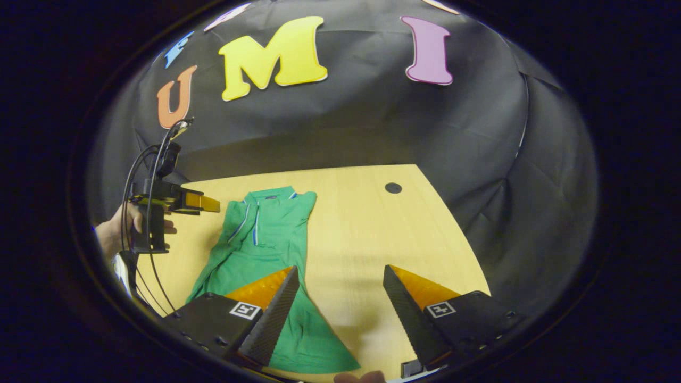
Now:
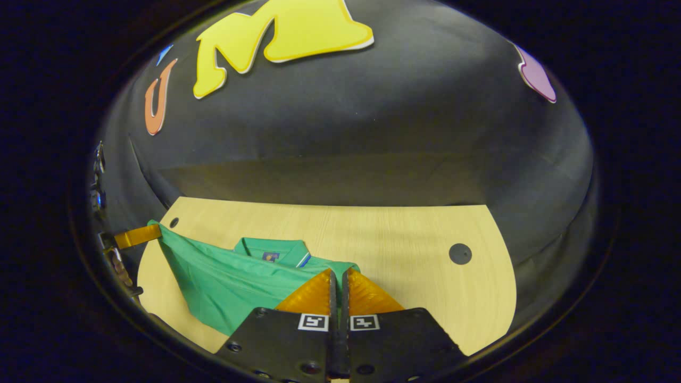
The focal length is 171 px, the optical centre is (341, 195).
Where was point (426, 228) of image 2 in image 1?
[369, 176]
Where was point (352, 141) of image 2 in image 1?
[318, 125]
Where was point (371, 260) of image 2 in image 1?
[334, 192]
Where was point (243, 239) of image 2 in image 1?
[250, 193]
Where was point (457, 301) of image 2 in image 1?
[395, 211]
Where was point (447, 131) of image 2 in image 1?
[366, 115]
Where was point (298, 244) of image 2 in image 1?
[288, 188]
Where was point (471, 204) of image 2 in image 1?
[403, 164]
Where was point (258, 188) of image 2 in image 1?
[260, 160]
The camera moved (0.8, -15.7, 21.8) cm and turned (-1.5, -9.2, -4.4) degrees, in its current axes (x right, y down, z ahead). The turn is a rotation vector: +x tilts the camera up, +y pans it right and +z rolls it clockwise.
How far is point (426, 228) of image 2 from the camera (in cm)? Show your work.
In image 1: (369, 176)
Lens distortion: too large to triangulate
Depth by eye ~ 32.6 cm
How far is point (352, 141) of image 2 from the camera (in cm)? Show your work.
In image 1: (318, 125)
Lens distortion: too large to triangulate
Depth by eye ~ 23.6 cm
